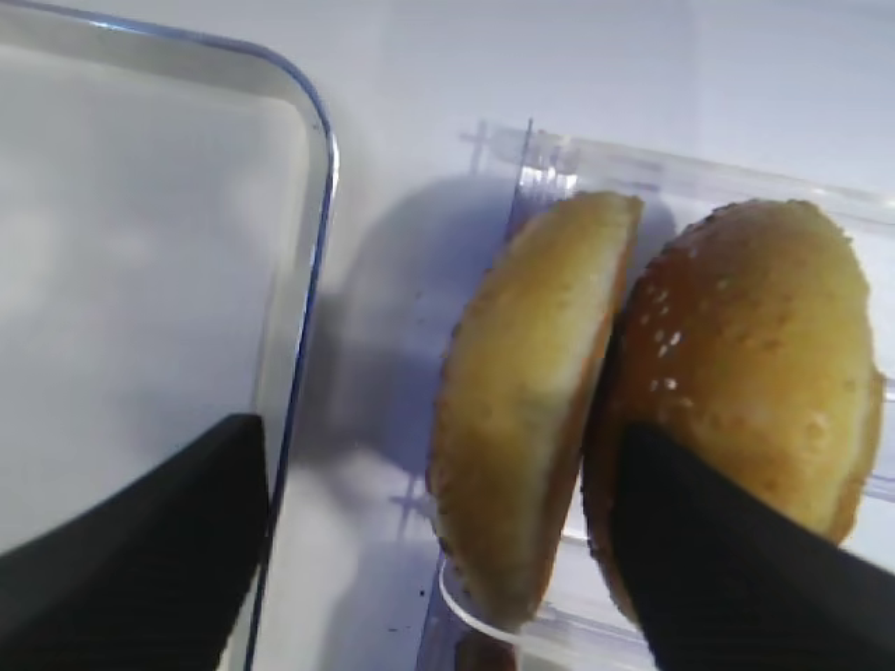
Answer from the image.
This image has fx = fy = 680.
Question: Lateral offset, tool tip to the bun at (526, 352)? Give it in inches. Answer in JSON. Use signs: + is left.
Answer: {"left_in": -0.5}

